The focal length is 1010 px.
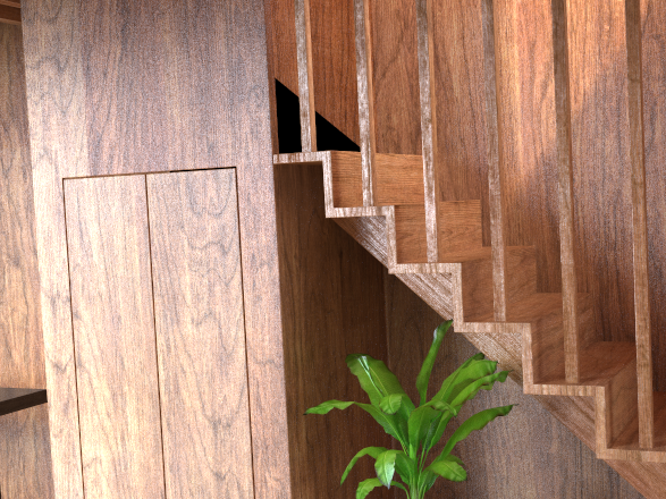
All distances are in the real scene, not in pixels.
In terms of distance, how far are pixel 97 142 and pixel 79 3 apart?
0.47 metres

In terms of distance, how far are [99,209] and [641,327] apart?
73.1 inches

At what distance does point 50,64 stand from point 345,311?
135cm

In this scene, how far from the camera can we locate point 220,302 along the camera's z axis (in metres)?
3.31

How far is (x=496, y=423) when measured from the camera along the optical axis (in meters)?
3.78

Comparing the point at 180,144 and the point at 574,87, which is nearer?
the point at 180,144

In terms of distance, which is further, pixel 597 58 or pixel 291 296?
pixel 597 58

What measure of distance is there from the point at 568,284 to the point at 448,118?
3.79 feet

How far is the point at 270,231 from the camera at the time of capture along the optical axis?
10.5ft

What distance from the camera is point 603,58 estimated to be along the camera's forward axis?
3.52 metres

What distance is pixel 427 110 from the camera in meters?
2.98

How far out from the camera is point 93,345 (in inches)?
140

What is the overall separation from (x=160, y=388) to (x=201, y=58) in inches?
43.8

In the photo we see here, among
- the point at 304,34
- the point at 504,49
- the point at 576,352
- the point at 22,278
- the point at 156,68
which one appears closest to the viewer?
the point at 576,352

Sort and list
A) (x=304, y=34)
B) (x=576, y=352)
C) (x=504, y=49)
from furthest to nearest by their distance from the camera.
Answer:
(x=504, y=49), (x=304, y=34), (x=576, y=352)

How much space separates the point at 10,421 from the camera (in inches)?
192

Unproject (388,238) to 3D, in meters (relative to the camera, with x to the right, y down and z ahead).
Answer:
(0.17, -0.03, 3.03)

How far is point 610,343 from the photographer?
11.6 feet

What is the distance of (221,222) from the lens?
10.8ft

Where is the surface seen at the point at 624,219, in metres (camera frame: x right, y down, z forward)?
(1.03, -0.11, 3.52)

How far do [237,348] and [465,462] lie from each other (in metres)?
1.11

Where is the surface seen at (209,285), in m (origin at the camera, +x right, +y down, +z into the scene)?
(-0.41, 0.12, 3.33)

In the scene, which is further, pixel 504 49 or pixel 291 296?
pixel 504 49
